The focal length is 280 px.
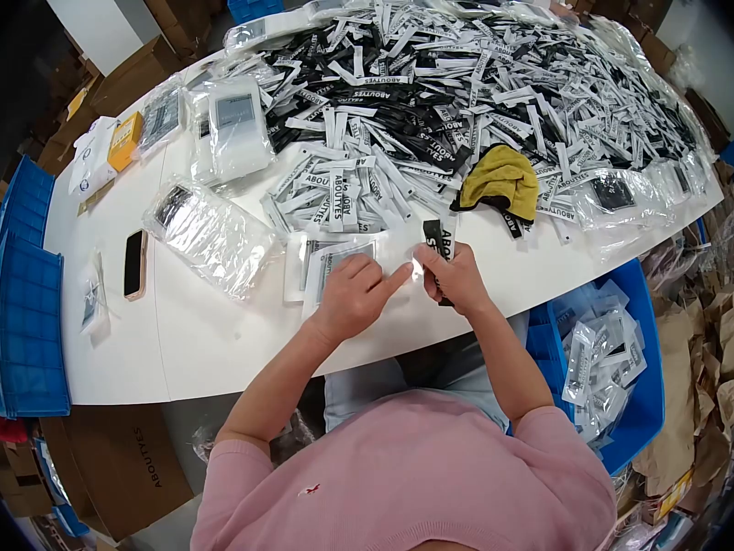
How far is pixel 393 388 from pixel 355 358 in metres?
0.179

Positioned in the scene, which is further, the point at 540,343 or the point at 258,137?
the point at 540,343

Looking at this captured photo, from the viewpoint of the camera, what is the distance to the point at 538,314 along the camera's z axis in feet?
1.892

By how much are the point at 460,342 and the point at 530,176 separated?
1.282 feet

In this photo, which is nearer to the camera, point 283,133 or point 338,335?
point 338,335

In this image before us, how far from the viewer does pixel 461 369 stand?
621 mm

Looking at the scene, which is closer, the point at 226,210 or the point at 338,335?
the point at 338,335

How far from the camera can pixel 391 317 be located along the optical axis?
0.451 m

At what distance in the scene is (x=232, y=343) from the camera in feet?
1.522

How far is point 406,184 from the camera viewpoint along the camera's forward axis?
1.628 ft

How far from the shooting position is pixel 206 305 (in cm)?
47.4

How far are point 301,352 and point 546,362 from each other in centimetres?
59.5

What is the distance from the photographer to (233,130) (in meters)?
0.494

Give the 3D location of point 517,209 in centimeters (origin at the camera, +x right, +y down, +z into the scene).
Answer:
(27.5, -11.9, 45.1)

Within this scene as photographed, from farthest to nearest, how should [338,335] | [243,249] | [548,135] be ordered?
[548,135] > [243,249] > [338,335]

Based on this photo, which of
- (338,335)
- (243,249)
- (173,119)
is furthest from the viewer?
(173,119)

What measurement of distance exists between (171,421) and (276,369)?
156.0 cm

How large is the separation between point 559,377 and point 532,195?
0.418 meters

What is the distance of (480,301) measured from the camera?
323mm

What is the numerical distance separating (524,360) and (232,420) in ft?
1.241

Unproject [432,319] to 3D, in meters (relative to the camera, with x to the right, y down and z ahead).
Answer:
(0.106, 0.071, 0.445)

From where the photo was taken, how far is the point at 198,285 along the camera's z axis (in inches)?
18.79

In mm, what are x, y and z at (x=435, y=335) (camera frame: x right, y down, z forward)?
(111, 97, 440)
